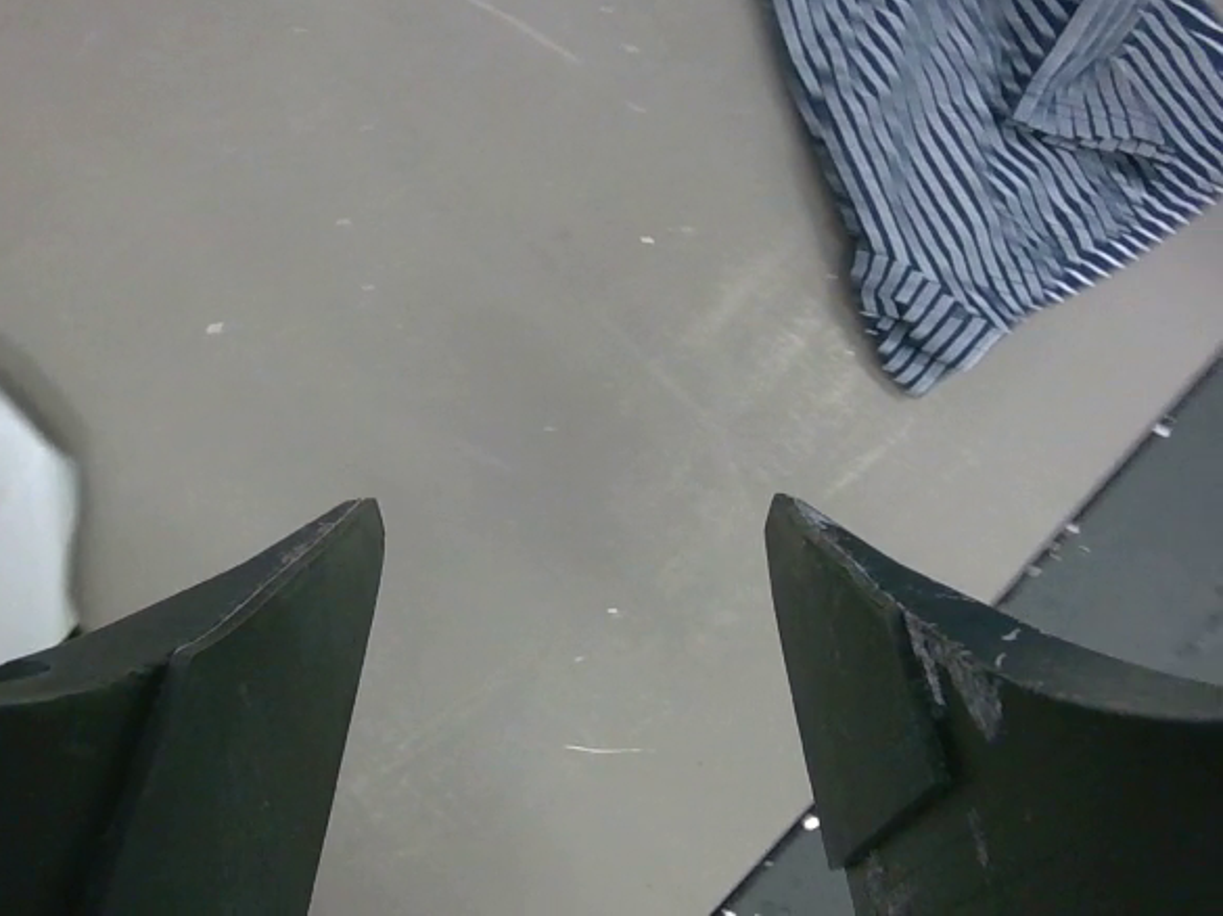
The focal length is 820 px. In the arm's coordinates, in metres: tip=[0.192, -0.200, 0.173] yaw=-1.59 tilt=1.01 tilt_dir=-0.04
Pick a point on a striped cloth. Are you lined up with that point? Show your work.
Striped cloth: pixel (1006, 70)
Where the gripper would land if lowered straight down: (561, 524)
Gap right in the image ≈ 0.174 m
Gap up in the image ≈ 0.175 m
Image right, in the arm's axes = (cos(yaw), sin(yaw)) = (cos(-1.59), sin(-1.59)) = (-0.019, -1.000)
Image up, in the arm's axes = (-sin(yaw), cos(yaw)) = (1.000, -0.019)
Move = gap right × image right + gap up × image up = 0.174 × (-0.019, -1.000) + 0.175 × (1.000, -0.019) = (0.172, -0.177) m
New position = tip + move = (0.192, -0.200) + (0.172, -0.177) = (0.364, -0.377) m
Length of the move = √(0.172² + (-0.177)²) = 0.247 m
Lined up (within 0.02 m)? 0.247 ≥ 0.02, so no
